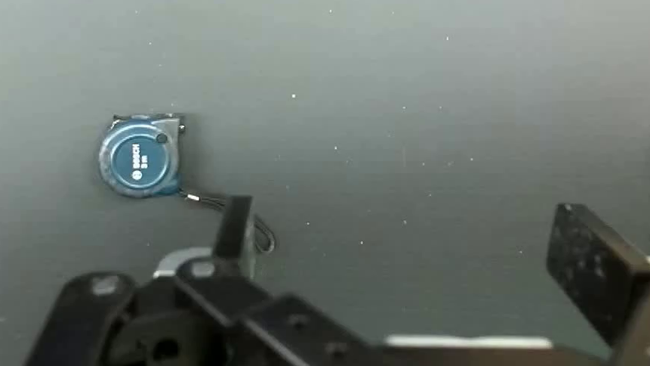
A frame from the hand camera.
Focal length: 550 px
Under 26 centimetres from the camera, point 571,252? Yes or no?
Answer: yes
Which is the far one, point 110,186 or point 149,354? Tell me briefly.
Answer: Point 110,186, it's more distant.
depth from camera for point 76,113
Tell me briefly.
Answer: 40.9 centimetres.
Estimate the true distance between point 110,186 and point 571,252. Tell me briefly.
Answer: ~36.6 centimetres
